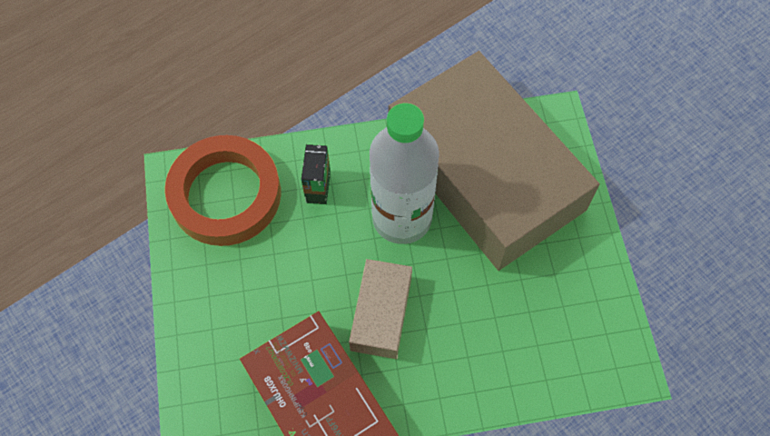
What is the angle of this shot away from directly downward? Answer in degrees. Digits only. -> 24
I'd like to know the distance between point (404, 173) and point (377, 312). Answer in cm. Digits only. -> 14.3
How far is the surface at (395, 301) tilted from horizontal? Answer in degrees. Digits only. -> 0
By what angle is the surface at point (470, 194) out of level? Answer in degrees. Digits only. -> 1
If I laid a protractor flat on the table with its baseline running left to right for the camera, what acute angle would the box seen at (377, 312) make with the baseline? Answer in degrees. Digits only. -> 80
